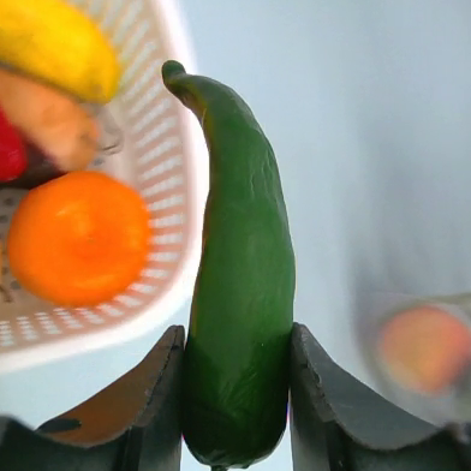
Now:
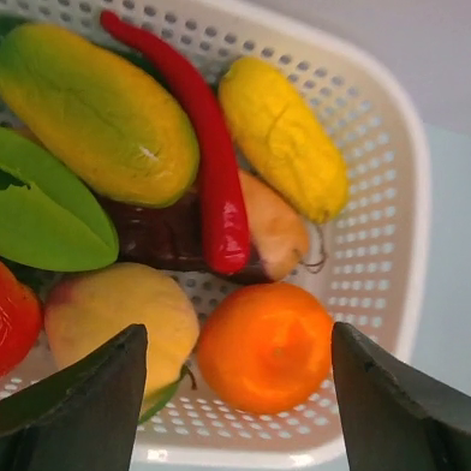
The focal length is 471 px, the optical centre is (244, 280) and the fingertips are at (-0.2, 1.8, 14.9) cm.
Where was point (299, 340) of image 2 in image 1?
[106, 223]
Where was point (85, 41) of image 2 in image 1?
out of view
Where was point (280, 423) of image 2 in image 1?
[116, 305]
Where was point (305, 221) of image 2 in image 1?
[82, 103]
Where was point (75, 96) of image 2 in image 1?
out of view
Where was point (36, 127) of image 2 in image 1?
out of view
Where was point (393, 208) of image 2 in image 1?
[159, 60]
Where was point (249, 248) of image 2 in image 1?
[23, 146]
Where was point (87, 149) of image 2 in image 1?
out of view
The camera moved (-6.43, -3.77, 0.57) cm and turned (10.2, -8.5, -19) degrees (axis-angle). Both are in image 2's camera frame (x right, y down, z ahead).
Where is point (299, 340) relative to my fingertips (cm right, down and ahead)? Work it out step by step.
Match in image 1: (106, 223)
Lens distortion: small
Corrected for the turn = (106, 223) rotated by (-10.2, 8.5, 19) degrees = (191, 277)
Parallax in x = 191 − 299 = -108 px
Pixels from centre = 191 − 244 = -53 px
Depth = (focal length × move right − pixels from centre × move ahead) ÷ parallax = (471 × (-6.43) − (-53) × 0.57) ÷ (-108) = (-3028.53 − (-30.21)) ÷ (-108) = -2998.32 ÷ (-108) = 27.8 cm
Right of the camera = (x − centre x) × depth ÷ focal length = (299 − 244) × 27.8 ÷ 471 = 3.2 cm
Down from the camera = (y − centre y) × depth ÷ focal length = (340 − 280) × 27.8 ÷ 471 = 3.5 cm
Offset = (right, down, depth) − fingertips = (3.2, 3.5, 27.8) − (-0.2, 1.8, 14.9) = (3.4, 1.7, 12.9) cm
If I closed now, would that point be between the fingertips? no
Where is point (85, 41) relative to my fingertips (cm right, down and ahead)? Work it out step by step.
Match in image 1: out of view, so can't triangulate
Depth by eye ≈ 22.5 cm
Right of the camera = (x − centre x) × depth ÷ focal length = (85 − 244) × 22.5 ÷ 471 = -7.6 cm
Down from the camera = (y − centre y) × depth ÷ focal length = (41 − 280) × 22.5 ÷ 471 = -11.4 cm
Offset = (right, down, depth) − fingertips = (-7.6, -11.4, 22.5) − (-0.2, 1.8, 14.9) = (-7.4, -13.2, 7.6) cm
If I closed now, would that point be between the fingertips? no
